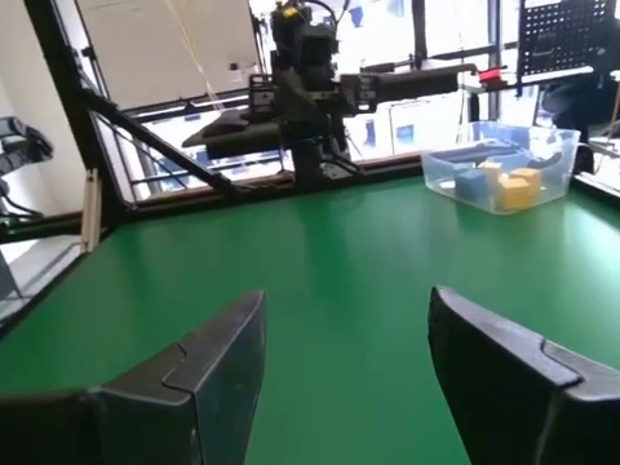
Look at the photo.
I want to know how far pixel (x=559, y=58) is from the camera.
2.16 meters
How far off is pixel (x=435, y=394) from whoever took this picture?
0.30 meters
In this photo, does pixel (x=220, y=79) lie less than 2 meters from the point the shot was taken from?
No
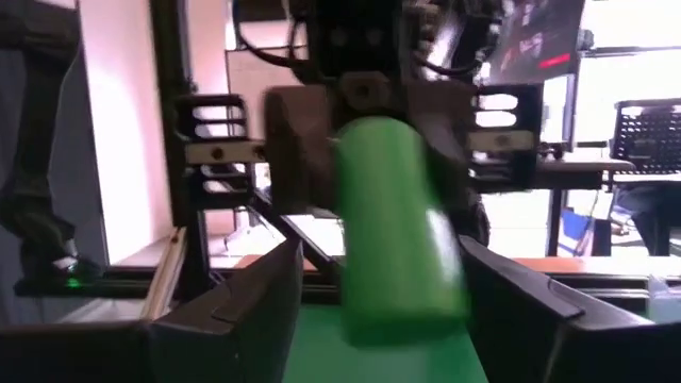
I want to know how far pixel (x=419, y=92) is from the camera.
0.15 meters
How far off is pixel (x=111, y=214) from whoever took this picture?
2.27 meters
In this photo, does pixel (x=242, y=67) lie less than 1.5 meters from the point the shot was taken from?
No
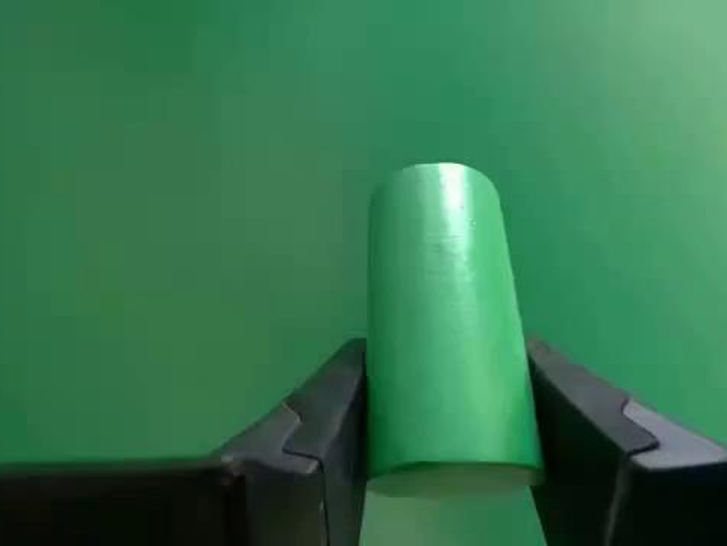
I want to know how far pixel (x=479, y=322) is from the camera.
0.08 meters
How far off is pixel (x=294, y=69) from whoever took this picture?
0.24 meters
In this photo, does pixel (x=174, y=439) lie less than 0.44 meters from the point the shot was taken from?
Yes
